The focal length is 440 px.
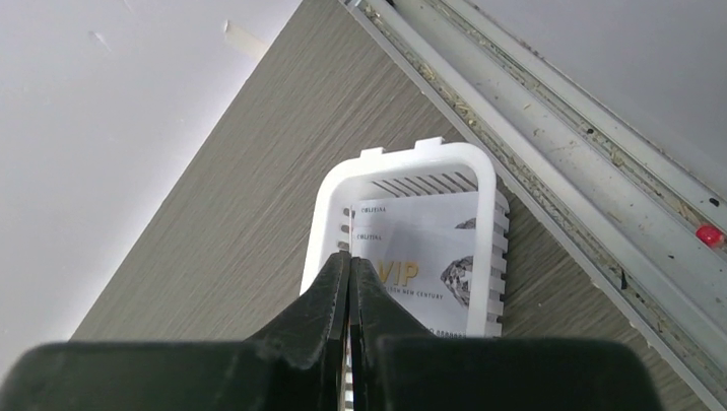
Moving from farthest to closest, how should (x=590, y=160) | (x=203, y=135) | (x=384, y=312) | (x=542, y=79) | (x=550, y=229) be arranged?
1. (x=203, y=135)
2. (x=542, y=79)
3. (x=590, y=160)
4. (x=550, y=229)
5. (x=384, y=312)

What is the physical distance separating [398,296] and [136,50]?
325 millimetres

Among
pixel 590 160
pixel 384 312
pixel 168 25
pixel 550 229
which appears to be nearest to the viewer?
pixel 384 312

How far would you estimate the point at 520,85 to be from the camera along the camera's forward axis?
28.0 cm

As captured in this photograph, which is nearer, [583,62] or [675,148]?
[675,148]

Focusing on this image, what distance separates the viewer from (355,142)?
298 millimetres

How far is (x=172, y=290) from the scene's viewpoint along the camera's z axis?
418 mm

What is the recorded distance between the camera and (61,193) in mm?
447

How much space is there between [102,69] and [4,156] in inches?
5.09

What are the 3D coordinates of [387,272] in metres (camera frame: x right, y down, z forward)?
(0.012, 0.035, 0.227)

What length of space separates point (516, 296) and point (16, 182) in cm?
46.9

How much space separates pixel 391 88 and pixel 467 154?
115 mm

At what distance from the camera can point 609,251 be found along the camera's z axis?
199mm

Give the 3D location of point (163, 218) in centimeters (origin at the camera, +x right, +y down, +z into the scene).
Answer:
(-21.5, 1.4, 46.7)

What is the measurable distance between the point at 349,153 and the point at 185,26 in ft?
0.684

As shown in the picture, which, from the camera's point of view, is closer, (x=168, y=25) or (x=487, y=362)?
(x=487, y=362)

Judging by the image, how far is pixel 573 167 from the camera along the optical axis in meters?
0.246

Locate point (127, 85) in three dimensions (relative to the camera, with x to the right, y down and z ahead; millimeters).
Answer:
(-217, -110, 398)

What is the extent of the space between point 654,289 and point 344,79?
0.759 feet

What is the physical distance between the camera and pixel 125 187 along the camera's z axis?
1.549ft

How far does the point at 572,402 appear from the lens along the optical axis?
1.20 inches

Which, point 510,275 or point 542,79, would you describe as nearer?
point 510,275

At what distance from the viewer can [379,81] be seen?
0.976 ft
